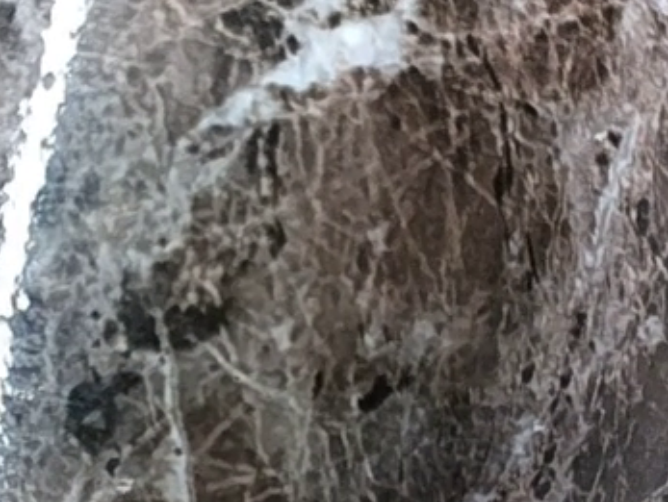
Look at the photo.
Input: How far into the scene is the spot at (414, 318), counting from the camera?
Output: 3.4 inches
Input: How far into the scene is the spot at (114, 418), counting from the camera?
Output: 3.2 inches
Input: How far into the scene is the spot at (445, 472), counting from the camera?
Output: 3.5 inches
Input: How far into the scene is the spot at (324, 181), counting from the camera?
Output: 3.3 inches
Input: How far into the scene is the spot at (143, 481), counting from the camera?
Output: 3.3 inches
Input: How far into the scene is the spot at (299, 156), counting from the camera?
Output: 3.3 inches
